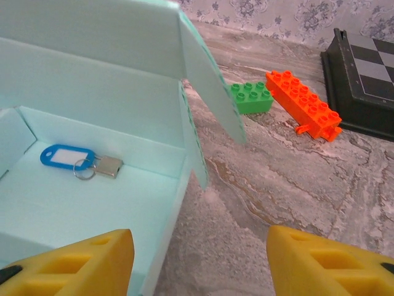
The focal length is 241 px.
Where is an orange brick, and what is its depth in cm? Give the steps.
Pixel: (303, 104)
Opposite edges: (265, 78), (335, 138)
Span in the image = √((335 − 265)² + (138 − 78)²) = 92 px
True span ≈ 11.1 cm
Depth = focal length × true span ÷ span in the image = 241 × 11.1 ÷ 92 = 29.1 cm
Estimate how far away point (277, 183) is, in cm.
22.7
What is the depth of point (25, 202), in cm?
18.6
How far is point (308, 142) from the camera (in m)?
0.266
